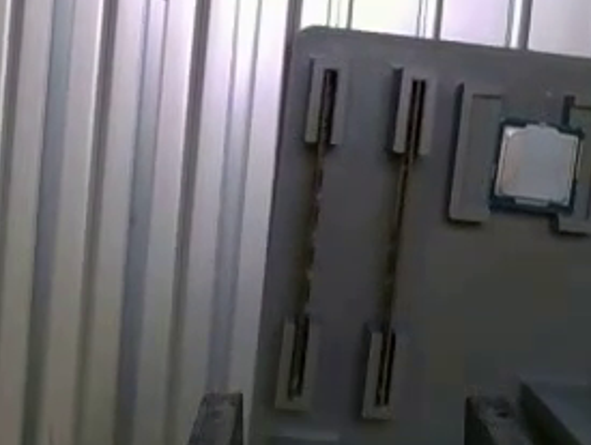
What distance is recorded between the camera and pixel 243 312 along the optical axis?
378mm

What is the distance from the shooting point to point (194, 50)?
364 millimetres

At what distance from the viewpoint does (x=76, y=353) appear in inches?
14.90

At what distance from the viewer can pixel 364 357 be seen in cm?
37.4

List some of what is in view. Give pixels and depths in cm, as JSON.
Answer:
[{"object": "square silver processor chip", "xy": [534, 166], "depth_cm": 35.4}, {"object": "grey holder", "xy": [551, 336], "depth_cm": 37.5}, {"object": "ram", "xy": [398, 250], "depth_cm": 36.4}]

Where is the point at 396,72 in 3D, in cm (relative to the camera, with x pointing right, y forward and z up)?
(4.3, 35.9, 6.4)

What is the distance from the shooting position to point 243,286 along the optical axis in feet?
1.24

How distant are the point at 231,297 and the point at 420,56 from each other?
13.3cm

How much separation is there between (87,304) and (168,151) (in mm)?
76

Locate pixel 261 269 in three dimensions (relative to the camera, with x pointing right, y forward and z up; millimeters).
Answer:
(-15, 375, -20)

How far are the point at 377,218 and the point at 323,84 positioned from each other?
2.47 inches

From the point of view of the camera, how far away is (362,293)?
14.60 inches

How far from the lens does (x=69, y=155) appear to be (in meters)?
0.37

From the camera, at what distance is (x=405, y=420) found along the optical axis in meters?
0.38

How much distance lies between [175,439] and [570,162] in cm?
20.9
